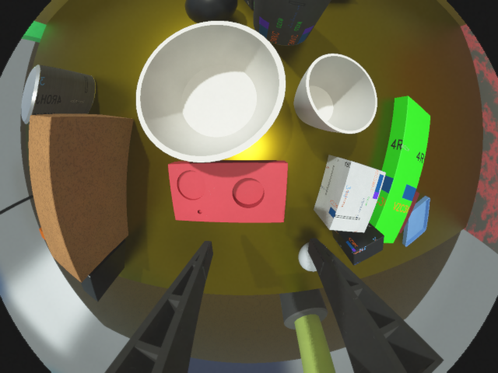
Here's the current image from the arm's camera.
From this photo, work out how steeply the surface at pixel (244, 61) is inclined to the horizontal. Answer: 71 degrees
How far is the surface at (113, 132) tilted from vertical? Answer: 0 degrees
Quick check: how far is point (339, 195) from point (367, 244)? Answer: 66 mm
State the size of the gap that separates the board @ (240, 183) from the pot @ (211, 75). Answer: 14 mm
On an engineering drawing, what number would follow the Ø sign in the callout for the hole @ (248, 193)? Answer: 32 mm
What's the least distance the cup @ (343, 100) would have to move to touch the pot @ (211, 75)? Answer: 13 mm
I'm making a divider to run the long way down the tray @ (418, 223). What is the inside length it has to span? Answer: 77 mm
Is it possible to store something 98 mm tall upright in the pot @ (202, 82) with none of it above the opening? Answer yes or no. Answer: no
